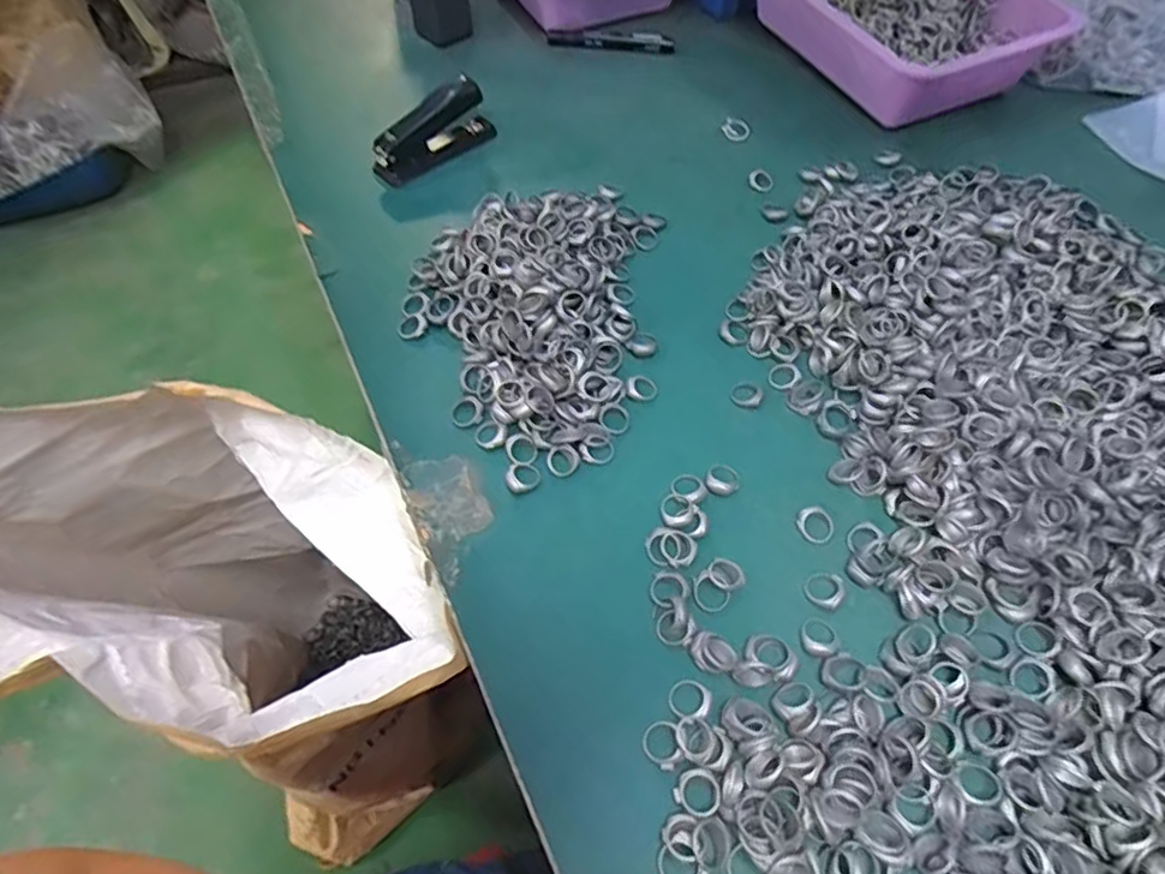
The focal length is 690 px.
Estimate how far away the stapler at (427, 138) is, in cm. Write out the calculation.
Edge pixels: (373, 155), (483, 97)
True size ≈ 11.8 cm
Size in pixels = √((483 − 373)² + (155 − 97)²) = 124 px
Distance from the camera = focal length × true size ÷ size in pixels = 690 × 11.8 ÷ 124 = 65.7 cm
